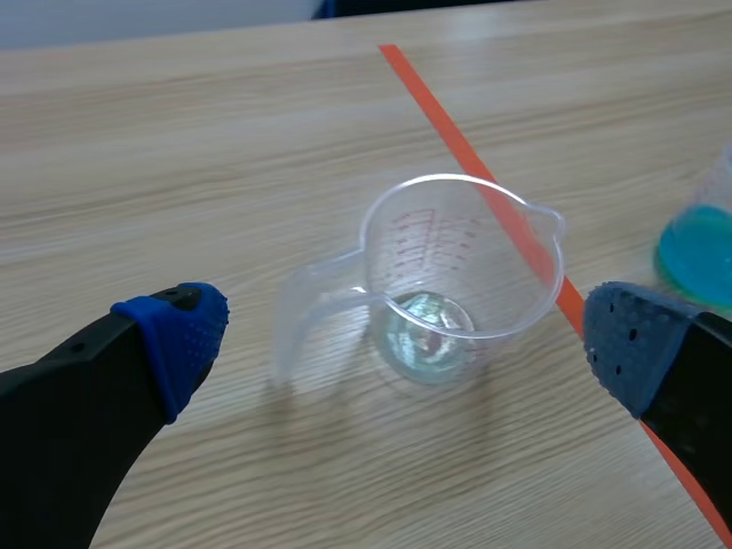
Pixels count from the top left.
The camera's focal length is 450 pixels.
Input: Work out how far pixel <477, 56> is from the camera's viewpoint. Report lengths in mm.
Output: 468 mm
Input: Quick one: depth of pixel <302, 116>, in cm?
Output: 38.8 cm
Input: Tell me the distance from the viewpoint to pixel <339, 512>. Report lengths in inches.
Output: 8.7 in
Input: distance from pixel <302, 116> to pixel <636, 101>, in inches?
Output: 13.2 in
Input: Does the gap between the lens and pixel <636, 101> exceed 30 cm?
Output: yes
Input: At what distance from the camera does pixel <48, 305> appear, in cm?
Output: 26.9 cm
